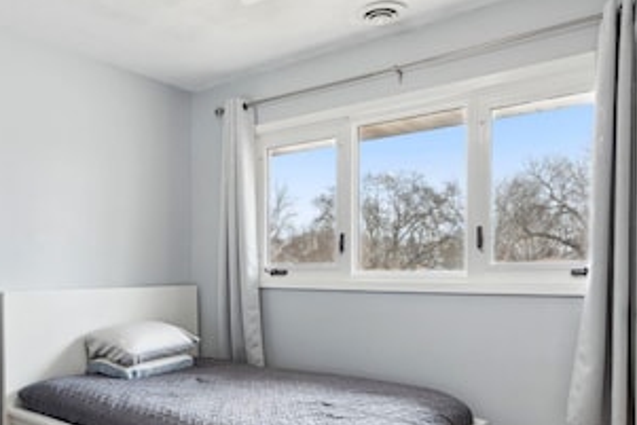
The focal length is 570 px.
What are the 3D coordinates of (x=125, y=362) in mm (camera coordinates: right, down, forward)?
(-1044, 815, 2879)

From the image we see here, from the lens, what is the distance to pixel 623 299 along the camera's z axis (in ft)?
8.74

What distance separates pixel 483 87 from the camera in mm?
3212

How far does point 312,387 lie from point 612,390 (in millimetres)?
1256

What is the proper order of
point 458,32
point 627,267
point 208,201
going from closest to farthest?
point 627,267, point 458,32, point 208,201

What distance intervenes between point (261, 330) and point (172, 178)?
1268 millimetres

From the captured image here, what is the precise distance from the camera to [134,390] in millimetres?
2553

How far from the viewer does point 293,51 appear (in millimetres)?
3607

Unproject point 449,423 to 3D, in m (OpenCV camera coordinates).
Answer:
(0.54, 0.92, 2.54)

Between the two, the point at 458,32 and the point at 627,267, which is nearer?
the point at 627,267

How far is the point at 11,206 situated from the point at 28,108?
1.85 feet

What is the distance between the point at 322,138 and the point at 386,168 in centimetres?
46

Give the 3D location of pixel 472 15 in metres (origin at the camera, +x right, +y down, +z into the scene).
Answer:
(0.72, -0.96, 3.22)

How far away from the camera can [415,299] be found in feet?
10.6

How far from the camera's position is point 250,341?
3.61 meters

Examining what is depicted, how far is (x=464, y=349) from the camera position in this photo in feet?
10.1

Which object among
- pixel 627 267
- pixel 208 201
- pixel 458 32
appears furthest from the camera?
pixel 208 201

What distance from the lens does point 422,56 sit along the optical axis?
3329mm

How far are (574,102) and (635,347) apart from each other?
115 centimetres

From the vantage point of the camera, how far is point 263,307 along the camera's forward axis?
3734mm

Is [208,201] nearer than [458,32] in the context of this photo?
No

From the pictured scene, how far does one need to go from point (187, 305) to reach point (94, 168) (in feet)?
3.79

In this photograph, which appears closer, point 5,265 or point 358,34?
point 5,265
